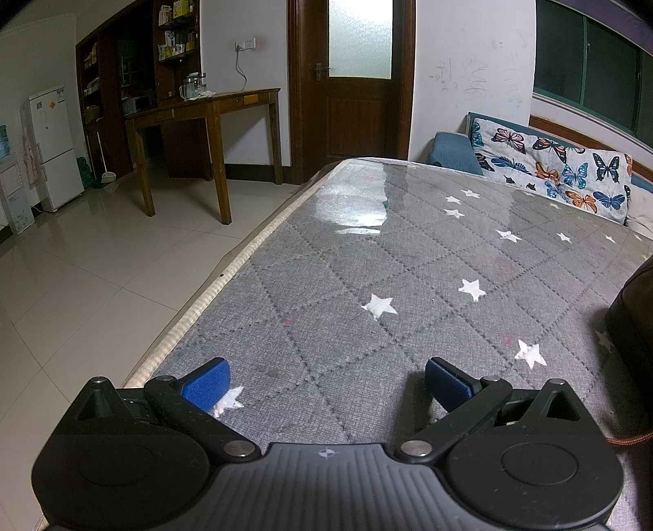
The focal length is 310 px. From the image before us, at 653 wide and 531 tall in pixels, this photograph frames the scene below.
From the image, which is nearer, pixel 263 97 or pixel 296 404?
pixel 296 404

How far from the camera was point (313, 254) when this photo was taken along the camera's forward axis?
0.26 metres

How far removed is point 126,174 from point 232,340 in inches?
158.88

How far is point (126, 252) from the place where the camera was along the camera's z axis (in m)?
1.55

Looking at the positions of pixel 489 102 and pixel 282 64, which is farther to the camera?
pixel 282 64

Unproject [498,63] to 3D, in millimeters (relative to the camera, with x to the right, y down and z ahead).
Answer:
(1043, -1367, 1253)

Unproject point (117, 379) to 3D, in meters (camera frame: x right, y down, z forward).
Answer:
(-0.778, 0.341, 0.886)

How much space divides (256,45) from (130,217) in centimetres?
162.9

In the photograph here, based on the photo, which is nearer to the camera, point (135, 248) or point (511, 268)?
point (511, 268)

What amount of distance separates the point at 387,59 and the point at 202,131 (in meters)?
1.63

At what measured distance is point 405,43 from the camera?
4.566 feet

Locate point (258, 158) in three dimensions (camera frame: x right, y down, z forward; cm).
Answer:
(-56.0, -103.2, 223.7)

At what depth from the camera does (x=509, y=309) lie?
0.20 meters

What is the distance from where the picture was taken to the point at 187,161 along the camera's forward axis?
2450 millimetres

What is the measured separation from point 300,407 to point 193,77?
234.6cm

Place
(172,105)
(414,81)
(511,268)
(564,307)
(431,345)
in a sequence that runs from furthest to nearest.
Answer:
(414,81), (172,105), (511,268), (564,307), (431,345)

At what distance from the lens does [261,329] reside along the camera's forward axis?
0.19 metres

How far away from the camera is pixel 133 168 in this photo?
314.1 centimetres

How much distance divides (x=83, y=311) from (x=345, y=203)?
1.49 metres

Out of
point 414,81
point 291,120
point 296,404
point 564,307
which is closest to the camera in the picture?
point 296,404

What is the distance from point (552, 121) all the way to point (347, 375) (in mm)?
2403

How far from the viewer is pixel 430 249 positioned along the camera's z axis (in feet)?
0.86

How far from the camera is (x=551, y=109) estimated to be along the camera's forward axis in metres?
1.59
